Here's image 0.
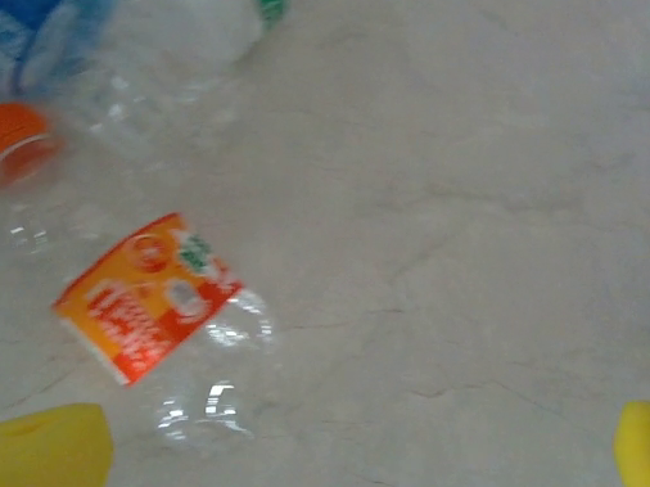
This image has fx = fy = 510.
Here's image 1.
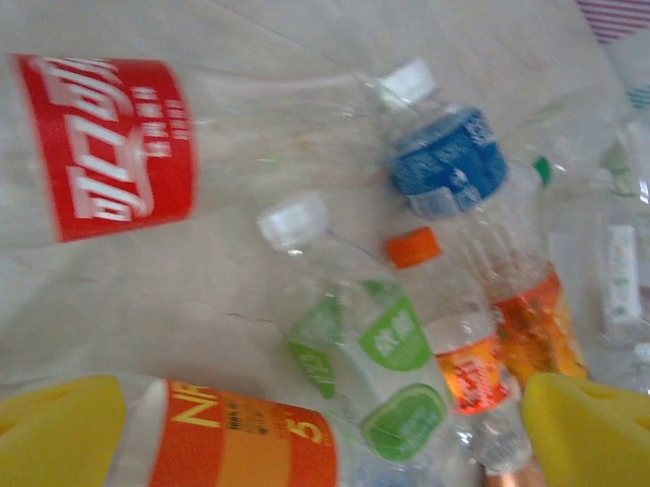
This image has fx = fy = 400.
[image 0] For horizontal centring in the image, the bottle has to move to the right.
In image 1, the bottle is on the left.
